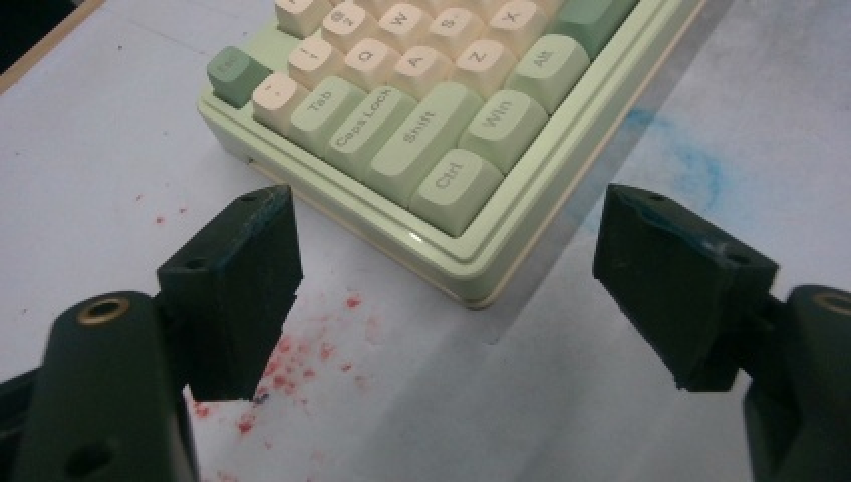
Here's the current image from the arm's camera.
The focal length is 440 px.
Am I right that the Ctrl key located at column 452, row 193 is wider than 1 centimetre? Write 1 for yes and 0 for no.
1
